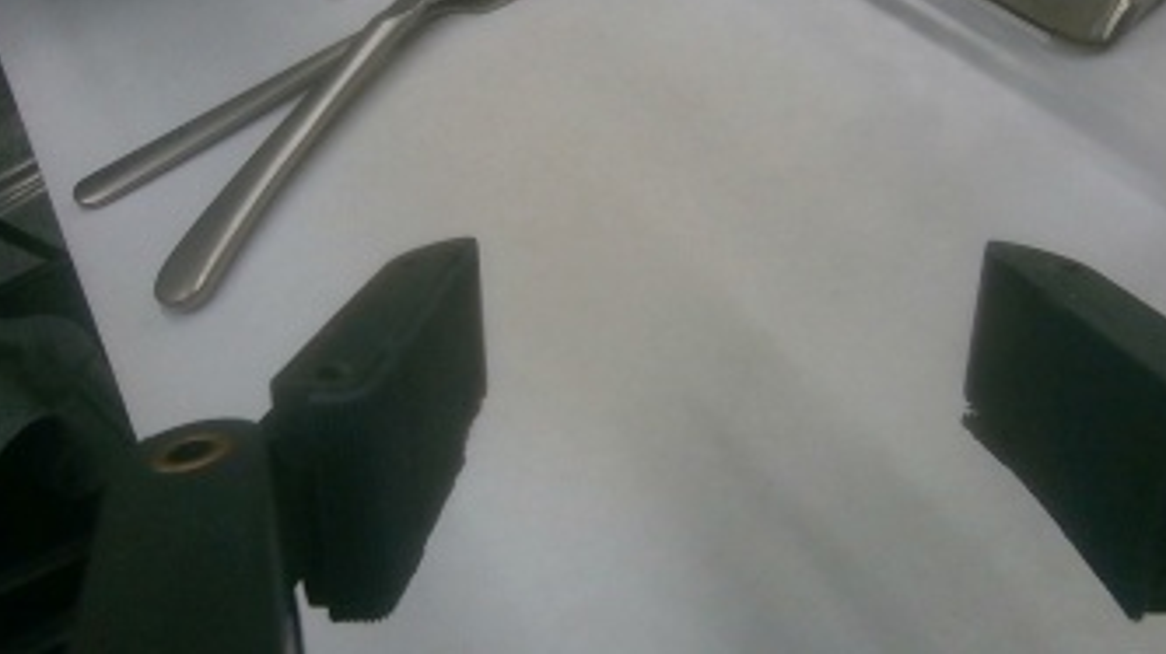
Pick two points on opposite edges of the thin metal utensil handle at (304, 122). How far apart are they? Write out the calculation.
Physical size ~ 10.6 cm
Edge pixels: (168, 302), (384, 18)
Size in the image = sqrt((384 - 168)**2 + (302 - 18)**2) = 357 px
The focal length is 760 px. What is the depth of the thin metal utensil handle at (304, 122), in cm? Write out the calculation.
Depth = focal length * physical size / size in the image = 760 * 10.6 / 357 = 22.6 cm
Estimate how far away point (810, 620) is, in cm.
14.8
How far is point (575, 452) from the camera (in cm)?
17.2
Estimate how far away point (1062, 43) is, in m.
0.221
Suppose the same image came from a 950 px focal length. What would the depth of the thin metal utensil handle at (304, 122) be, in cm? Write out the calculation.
Depth = focal length * physical size / size in the image = 950 * 10.6 / 357 = 28.2 cm
